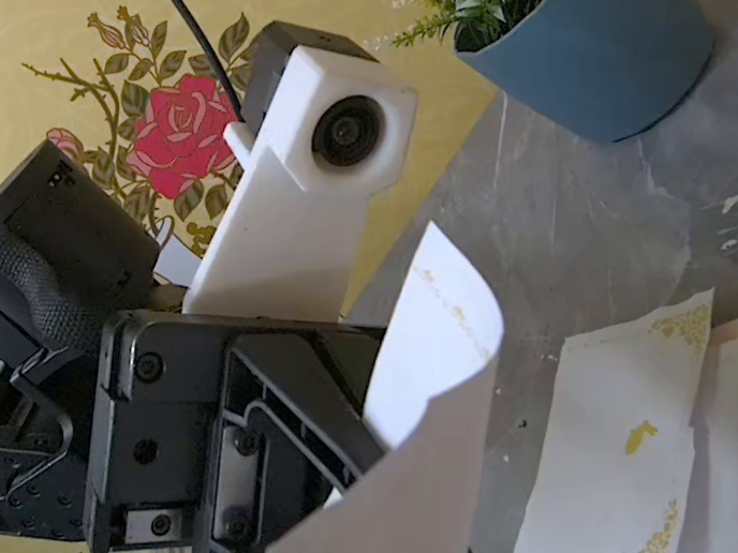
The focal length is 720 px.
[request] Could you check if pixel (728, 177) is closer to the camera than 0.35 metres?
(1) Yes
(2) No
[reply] (2)
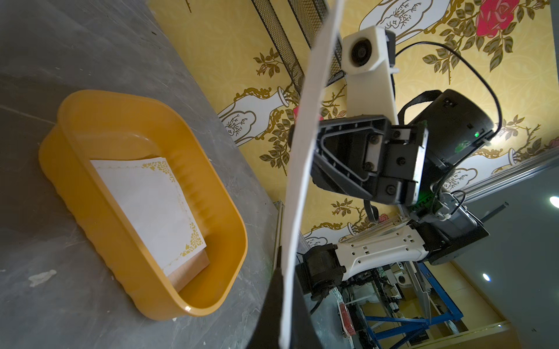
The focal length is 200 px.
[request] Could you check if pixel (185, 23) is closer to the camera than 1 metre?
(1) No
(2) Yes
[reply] (2)
